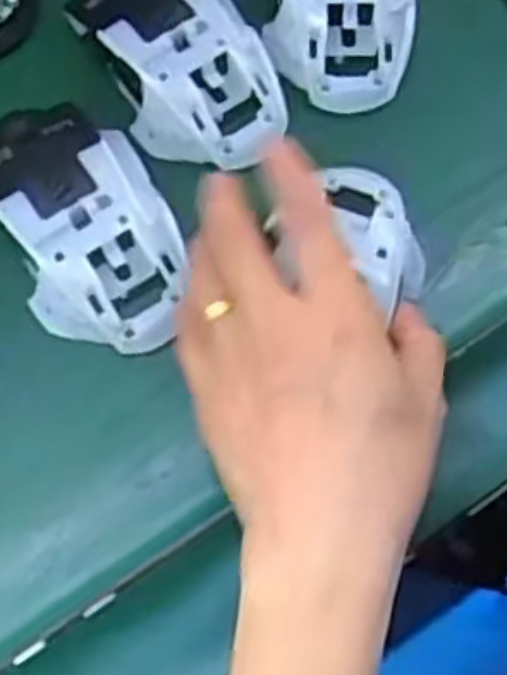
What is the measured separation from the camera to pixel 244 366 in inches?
13.73

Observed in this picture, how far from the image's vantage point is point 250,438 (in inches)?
13.34

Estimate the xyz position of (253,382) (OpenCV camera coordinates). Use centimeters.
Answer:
(0.0, 1.5, 34.5)

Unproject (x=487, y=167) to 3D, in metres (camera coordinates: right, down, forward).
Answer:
(0.102, -0.074, 0.442)

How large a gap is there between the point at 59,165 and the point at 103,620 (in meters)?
0.17

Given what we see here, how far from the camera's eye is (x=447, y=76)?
1.484 feet

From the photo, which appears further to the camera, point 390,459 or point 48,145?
point 48,145

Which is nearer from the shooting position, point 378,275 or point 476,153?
point 378,275

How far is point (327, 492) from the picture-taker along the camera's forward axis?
0.32m

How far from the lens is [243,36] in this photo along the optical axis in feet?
1.41

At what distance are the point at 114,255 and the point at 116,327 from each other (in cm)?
2.8

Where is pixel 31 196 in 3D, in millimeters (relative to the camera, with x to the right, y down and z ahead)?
(-86, -55, 396)

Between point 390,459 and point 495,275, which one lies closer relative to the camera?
point 390,459

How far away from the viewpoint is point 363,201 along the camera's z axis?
1.392 ft

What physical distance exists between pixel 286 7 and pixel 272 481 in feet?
0.71

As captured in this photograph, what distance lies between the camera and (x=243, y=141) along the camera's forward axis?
0.43 meters

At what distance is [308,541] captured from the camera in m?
0.32

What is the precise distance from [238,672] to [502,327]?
176 mm

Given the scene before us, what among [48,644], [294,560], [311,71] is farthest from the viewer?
[311,71]

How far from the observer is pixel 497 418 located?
1.312ft

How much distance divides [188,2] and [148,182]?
0.08 metres

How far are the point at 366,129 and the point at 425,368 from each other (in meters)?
0.13

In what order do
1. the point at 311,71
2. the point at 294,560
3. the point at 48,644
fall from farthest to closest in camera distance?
the point at 311,71, the point at 48,644, the point at 294,560
